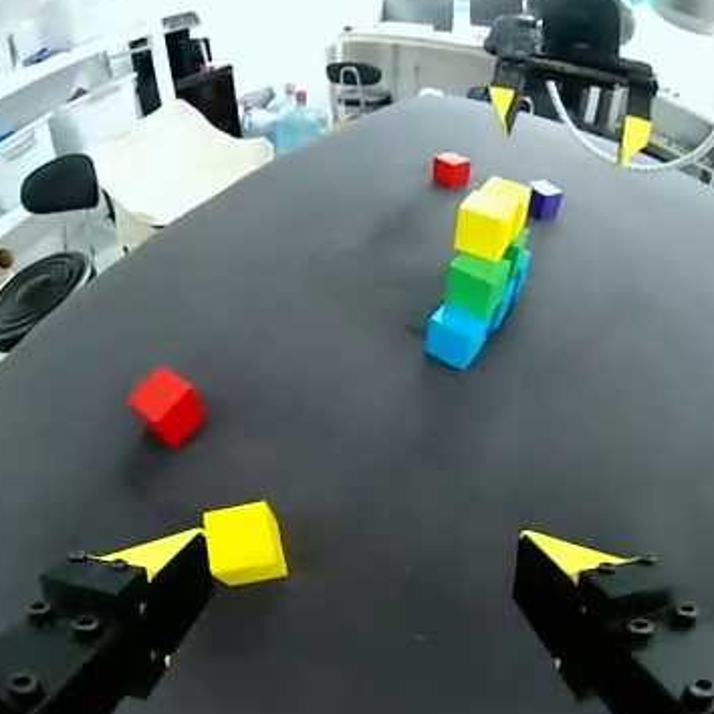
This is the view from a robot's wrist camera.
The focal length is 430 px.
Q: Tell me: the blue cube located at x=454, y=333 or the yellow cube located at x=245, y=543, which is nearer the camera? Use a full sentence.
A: Of the two, the blue cube located at x=454, y=333 and the yellow cube located at x=245, y=543, the one nearest the camera is the yellow cube.
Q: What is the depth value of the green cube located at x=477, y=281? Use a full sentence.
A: Relative to the camera, the green cube located at x=477, y=281 sits at a depth of 23.7 centimetres.
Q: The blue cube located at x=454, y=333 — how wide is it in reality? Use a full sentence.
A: The blue cube located at x=454, y=333 is approximately 3.4 centimetres in width.
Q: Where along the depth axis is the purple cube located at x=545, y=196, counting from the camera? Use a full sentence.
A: The estimated depth of the purple cube located at x=545, y=196 from the camera is 36.9 centimetres.
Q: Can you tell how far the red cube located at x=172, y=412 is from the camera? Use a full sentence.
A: The red cube located at x=172, y=412 sits 22.2 centimetres from the camera.
